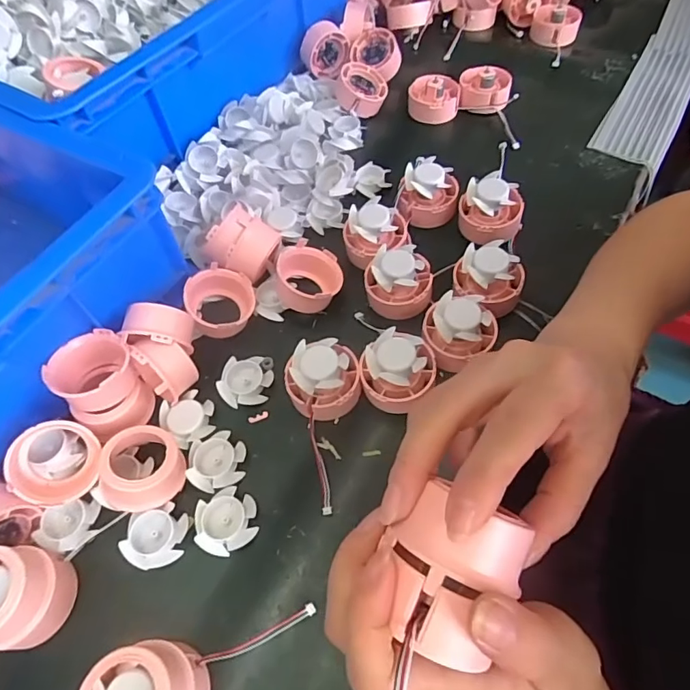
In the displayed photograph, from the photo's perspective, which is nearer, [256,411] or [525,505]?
[525,505]

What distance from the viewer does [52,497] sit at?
32.9cm

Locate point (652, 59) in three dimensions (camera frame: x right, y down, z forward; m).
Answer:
(0.333, -0.308, 0.527)

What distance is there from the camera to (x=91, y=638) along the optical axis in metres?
0.307

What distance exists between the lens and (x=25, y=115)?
0.378 metres

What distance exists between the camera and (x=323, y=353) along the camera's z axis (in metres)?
0.348

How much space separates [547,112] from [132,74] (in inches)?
15.95

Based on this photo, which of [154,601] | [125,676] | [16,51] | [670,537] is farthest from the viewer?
[16,51]

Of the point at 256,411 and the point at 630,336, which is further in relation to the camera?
the point at 256,411

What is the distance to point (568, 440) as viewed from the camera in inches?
8.27

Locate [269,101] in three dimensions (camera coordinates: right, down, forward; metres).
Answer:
(-0.075, -0.243, 0.496)

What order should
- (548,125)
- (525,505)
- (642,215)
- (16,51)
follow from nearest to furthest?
(525,505) < (642,215) < (16,51) < (548,125)

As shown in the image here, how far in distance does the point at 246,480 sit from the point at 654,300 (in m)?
0.284

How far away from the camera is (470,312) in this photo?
354 millimetres

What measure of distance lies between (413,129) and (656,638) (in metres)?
0.510

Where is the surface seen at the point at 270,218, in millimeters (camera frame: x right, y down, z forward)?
(-67, -113, 449)

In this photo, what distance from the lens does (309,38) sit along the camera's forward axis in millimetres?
543

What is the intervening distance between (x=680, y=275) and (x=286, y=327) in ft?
0.913

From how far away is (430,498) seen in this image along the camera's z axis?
0.185m

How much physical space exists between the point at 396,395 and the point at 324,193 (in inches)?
8.33

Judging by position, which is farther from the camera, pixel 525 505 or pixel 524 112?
pixel 524 112

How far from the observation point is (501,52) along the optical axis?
57.5 cm

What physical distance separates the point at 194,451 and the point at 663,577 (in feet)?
1.245
